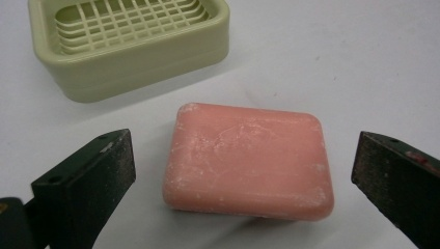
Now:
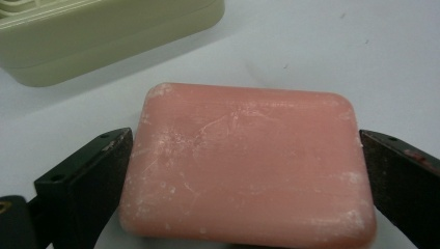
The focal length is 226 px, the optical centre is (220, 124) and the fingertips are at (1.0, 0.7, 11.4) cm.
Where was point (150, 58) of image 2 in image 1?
[172, 84]
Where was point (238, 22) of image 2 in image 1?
[238, 60]
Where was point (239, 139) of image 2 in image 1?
[244, 141]
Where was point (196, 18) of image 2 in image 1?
[208, 56]
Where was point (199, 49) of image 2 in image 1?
[210, 79]
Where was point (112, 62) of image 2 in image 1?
[142, 86]
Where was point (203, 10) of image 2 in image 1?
[214, 51]
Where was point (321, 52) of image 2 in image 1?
[301, 84]
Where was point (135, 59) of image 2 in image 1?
[160, 84]
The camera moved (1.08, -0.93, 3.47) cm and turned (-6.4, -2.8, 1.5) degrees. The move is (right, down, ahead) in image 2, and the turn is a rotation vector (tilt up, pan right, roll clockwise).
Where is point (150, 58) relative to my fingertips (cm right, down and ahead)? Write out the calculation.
Match in image 1: (172, 84)
Lens distortion: small
Without the rotation = (172, 84) rotated by (6.4, 2.8, -1.5) degrees = (181, 59)
Disparity in x = 181 - 150 = 31 px
Pixels from centre = 181 - 220 = -39 px
Depth = (focal length × move right - pixels from centre × move ahead) / disparity = (226 × 1.08 - (-39) × 3.47) / 31 = (244.08 - (-135.33)) / 31 = 379.41 / 31 = 12.2 cm
Right of the camera = (x - centre x) × depth / focal length = (150 - 220) × 12.2 / 226 = -3.8 cm
Down from the camera = (y - centre y) × depth / focal length = (58 - 124) × 12.2 / 226 = -3.6 cm
Offset = (right, down, depth) - fingertips = (-3.8, -3.6, 12.2) - (1.0, 0.7, 11.4) = (-4.8, -4.3, 0.8) cm
If I closed now, would that point be between the fingertips? no
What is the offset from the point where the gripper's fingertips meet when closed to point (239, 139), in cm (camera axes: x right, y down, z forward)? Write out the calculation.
Match in image 1: (244, 141)
Lens distortion: small
Without the rotation = (244, 141) rotated by (6.4, 2.8, -1.5) degrees = (255, 115)
Disparity in y = 115 - 139 = -24 px
Pixels from centre = 115 - 124 = -9 px
Depth = (focal length × move down - pixels from centre × move ahead) / disparity = (226 × (-0.93) - (-9) × 3.47) / (-24) = (-210.18 - (-31.23)) / (-24) = -178.95 / (-24) = 7.5 cm
Right of the camera = (x - centre x) × depth / focal length = (239 - 220) × 7.5 / 226 = 0.6 cm
Down from the camera = (y - centre y) × depth / focal length = (139 - 124) × 7.5 / 226 = 0.5 cm
Offset = (right, down, depth) - fingertips = (0.6, 0.5, 7.5) - (1.0, 0.7, 11.4) = (-0.4, -0.2, -3.9) cm
If I closed now, would that point be between the fingertips? maybe
